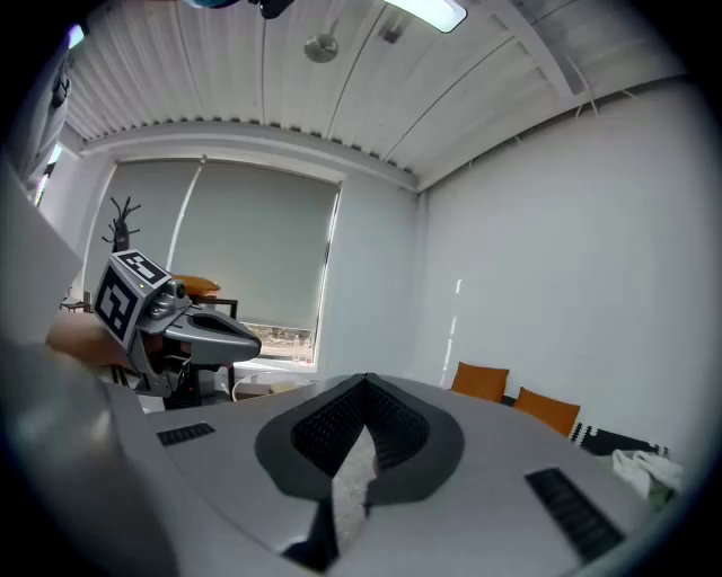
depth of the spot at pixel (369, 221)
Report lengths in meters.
Roughly 1.80 meters.
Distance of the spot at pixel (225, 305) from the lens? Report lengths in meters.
Roughly 1.16 meters.
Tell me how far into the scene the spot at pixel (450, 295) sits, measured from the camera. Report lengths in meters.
Roughly 1.50 meters.
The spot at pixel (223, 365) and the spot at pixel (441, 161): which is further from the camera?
The spot at pixel (441, 161).
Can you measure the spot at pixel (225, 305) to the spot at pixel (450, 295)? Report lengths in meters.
Roughly 1.98 meters.
